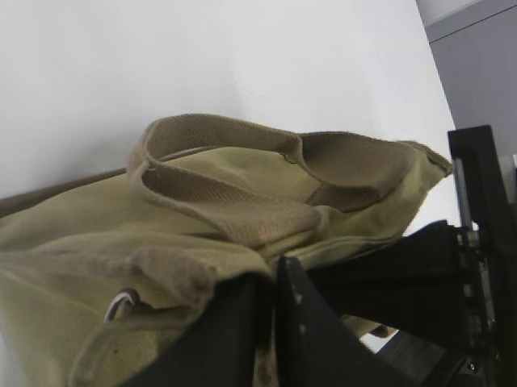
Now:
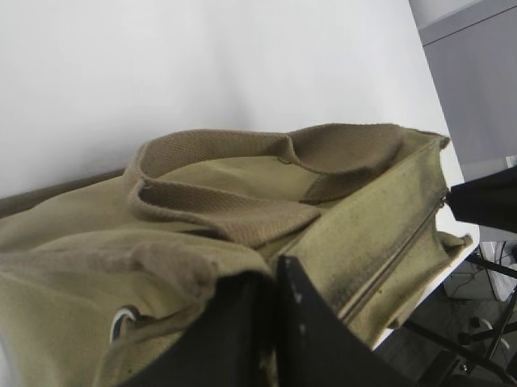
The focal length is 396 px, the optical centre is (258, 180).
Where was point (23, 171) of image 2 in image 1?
[26, 169]
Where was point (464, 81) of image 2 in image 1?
[471, 79]
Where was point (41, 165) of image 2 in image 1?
[44, 163]
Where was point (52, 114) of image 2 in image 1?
[55, 112]
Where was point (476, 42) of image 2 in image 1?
[482, 38]
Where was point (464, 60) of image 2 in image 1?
[470, 57]
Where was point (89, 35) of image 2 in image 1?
[92, 31]
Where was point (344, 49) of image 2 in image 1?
[350, 46]
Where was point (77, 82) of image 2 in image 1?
[80, 79]
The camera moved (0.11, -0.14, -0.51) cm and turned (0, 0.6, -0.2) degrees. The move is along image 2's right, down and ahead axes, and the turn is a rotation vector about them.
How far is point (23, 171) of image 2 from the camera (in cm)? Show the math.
Same point in image 1: (26, 169)
Lens distortion: small
With the camera's turn undone = (26, 169) rotated by (0, -0.6, 0.2) degrees = (20, 168)
Shift in x = 20 - 23 = -3 px, too small to triangulate
Depth ~ 27.3 cm
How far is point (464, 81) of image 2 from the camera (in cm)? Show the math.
Same point in image 1: (471, 79)
Lens distortion: small
With the camera's turn undone = (471, 79) rotated by (0, -0.6, 0.2) degrees = (466, 80)
Shift in x = 466 - 464 = 2 px, too small to triangulate
Depth ~ 90.2 cm
